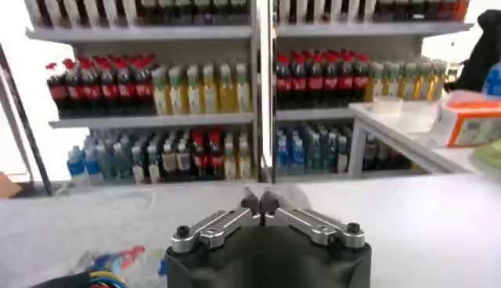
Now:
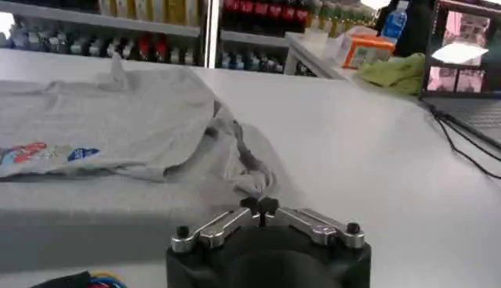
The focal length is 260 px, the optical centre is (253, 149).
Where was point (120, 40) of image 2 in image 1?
[176, 134]
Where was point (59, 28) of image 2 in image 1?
[123, 132]
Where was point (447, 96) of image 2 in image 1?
out of view
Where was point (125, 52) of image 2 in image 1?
[180, 147]
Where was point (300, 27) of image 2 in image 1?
[362, 95]
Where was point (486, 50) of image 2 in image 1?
out of view
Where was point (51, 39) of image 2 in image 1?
[115, 144]
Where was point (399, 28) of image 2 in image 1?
out of view
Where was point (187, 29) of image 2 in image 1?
[239, 115]
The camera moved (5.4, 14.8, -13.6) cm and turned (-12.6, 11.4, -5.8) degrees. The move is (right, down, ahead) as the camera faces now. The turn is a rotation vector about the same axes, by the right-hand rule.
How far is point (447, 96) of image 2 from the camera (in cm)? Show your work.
In image 1: out of view, so can't triangulate
Depth by eye ≈ 66.9 cm
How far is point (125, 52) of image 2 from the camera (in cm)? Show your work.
In image 1: (180, 147)
Lens distortion: small
Without the rotation = (180, 147) rotated by (12.6, -11.4, 5.8) degrees = (120, 75)
Parallax in y = 75 - 52 = 23 px
Pixels from centre = 75 - 149 = -74 px
Depth = (focal length * move down - pixels from centre * move ahead) / parallax = (260 * 14.8 - (-74) * (-13.6)) / 23 = (3848 - 1006.4) / 23 = 2841.6 / 23 = 123.5 cm
